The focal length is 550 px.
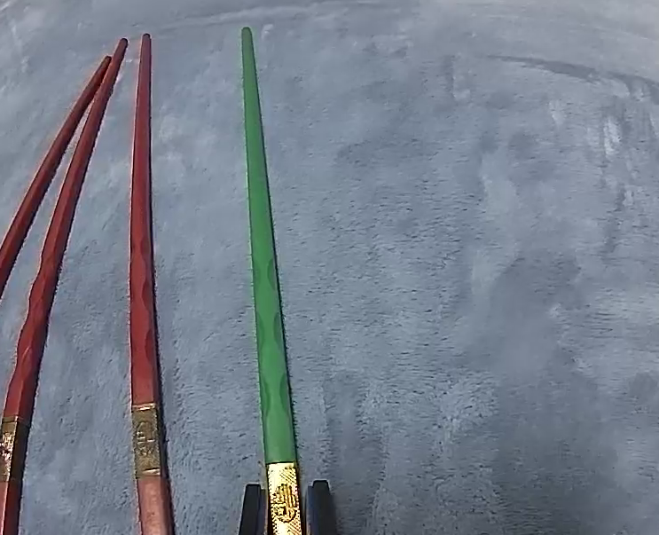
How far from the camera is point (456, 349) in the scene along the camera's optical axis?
0.139 m

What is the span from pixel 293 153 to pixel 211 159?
0.097 ft

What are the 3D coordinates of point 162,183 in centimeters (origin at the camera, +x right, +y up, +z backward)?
(-5.8, 3.1, -18.9)

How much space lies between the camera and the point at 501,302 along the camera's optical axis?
145 millimetres

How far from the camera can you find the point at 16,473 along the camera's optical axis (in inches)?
5.09

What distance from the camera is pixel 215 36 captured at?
0.245 metres

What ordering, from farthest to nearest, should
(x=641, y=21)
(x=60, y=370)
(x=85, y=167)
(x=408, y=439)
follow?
(x=641, y=21), (x=85, y=167), (x=60, y=370), (x=408, y=439)

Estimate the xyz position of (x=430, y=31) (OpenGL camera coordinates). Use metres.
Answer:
(0.045, 0.106, -0.226)

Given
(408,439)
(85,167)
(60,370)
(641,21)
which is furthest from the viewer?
(641,21)

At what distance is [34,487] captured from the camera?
0.421 ft

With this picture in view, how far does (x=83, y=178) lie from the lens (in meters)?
0.198

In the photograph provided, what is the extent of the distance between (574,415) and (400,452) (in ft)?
0.148

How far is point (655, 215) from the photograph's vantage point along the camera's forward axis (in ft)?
0.516

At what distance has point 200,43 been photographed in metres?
0.243

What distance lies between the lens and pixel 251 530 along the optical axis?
97 millimetres

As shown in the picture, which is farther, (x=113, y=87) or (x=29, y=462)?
(x=113, y=87)

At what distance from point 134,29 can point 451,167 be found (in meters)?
0.195

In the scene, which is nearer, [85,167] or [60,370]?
[60,370]

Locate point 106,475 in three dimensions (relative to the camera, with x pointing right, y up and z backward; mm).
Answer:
(-59, -53, -129)

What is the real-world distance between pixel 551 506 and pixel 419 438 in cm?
3.6

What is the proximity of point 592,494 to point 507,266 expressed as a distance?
0.219 ft

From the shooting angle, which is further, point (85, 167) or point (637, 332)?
point (85, 167)

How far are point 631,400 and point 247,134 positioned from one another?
0.502ft
